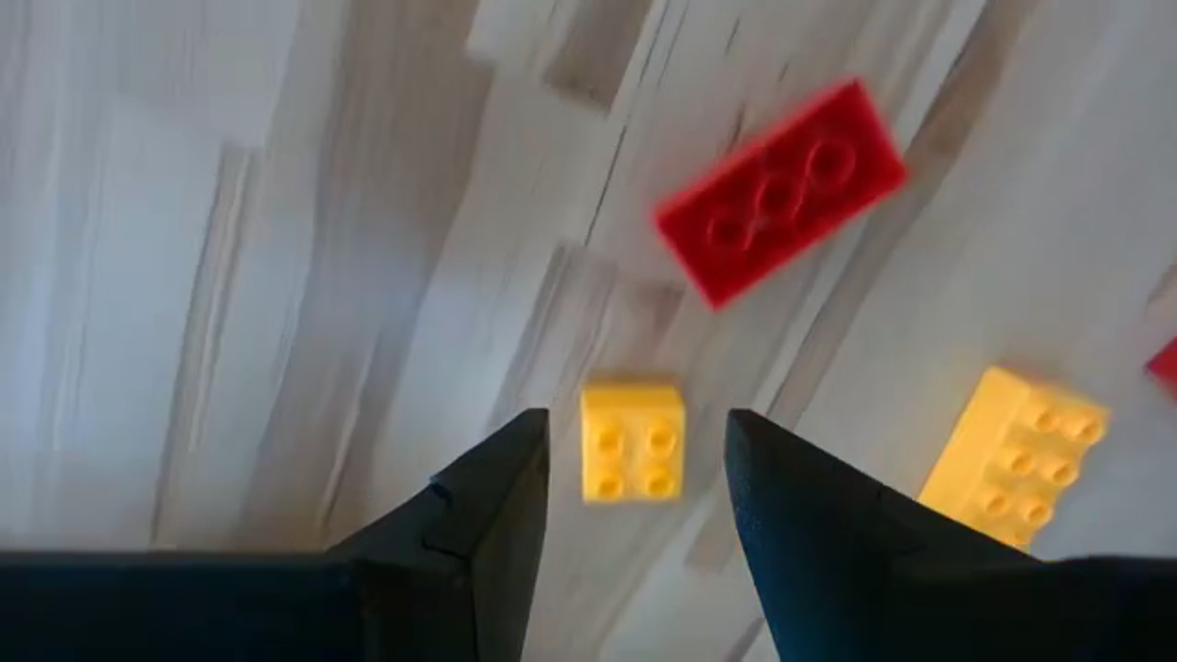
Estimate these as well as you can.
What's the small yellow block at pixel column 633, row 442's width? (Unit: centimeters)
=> roughly 3.3cm
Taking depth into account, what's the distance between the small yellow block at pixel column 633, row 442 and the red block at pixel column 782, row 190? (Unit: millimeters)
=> roughly 87mm
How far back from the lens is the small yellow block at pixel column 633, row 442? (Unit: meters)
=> roughly 0.187m
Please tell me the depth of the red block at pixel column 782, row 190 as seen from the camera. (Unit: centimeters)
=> roughly 16.4cm
